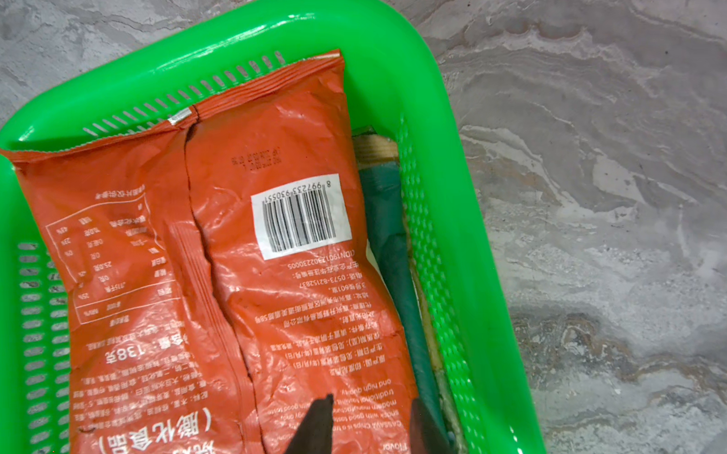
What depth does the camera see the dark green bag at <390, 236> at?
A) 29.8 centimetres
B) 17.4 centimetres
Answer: B) 17.4 centimetres
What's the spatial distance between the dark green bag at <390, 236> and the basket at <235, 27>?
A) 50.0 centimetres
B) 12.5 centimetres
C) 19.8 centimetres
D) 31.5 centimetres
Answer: B) 12.5 centimetres
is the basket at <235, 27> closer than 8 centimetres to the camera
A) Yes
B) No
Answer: B) No
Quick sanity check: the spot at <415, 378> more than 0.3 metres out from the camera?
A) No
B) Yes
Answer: A) No
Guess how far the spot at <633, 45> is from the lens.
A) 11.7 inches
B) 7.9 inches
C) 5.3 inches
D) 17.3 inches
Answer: B) 7.9 inches
